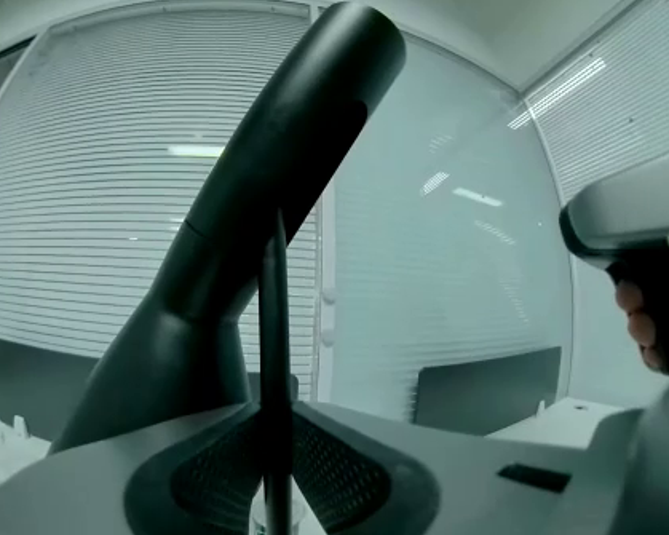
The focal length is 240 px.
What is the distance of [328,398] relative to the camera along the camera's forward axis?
1.644ft

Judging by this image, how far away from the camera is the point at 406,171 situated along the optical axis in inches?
28.25

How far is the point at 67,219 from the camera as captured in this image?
1.169 feet

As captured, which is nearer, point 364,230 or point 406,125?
point 364,230

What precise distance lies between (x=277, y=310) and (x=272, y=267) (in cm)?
1.9

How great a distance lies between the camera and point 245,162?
0.10m

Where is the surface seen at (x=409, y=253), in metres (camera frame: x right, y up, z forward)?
(0.203, 0.039, 0.668)

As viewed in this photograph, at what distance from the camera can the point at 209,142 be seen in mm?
525

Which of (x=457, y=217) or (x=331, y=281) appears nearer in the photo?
(x=331, y=281)

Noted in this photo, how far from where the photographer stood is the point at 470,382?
0.63 m

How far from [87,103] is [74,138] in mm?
139

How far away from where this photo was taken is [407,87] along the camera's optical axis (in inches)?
32.00

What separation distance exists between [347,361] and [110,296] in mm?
573

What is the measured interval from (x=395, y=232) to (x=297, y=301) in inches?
12.74

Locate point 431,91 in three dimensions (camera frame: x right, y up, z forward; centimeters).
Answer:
(41.2, 68.1, 85.7)

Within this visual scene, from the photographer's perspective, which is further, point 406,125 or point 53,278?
point 406,125

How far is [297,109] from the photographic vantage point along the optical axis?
4.28 inches

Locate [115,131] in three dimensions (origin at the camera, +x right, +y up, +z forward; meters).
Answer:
(-0.555, 0.391, 0.433)

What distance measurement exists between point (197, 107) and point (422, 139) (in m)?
0.69

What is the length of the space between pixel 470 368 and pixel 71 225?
3.662 feet

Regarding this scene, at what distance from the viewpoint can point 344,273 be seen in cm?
59.0
